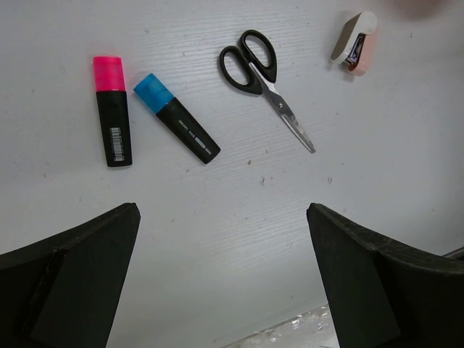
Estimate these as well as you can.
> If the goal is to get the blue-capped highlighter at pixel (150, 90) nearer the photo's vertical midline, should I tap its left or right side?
Left.
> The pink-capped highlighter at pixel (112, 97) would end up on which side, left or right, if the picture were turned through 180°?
Right.
